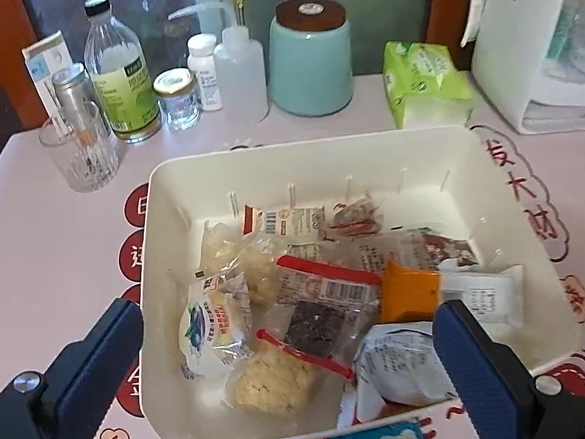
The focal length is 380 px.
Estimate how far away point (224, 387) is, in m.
0.29
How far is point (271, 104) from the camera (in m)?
0.52
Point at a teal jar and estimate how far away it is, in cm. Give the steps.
Pixel: (311, 80)
Edge pixels: (269, 57), (351, 57)
Size in pixels = 351 - 269 = 82 px
Physical size ≈ 10.2 cm
Depth = focal length × physical size / size in pixels = 380 × 10.2 / 82 = 47.3 cm
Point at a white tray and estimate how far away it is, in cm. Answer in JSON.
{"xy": [435, 178], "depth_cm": 40.0}
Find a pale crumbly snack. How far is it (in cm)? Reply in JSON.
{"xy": [273, 382], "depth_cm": 26.2}
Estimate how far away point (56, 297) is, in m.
0.34
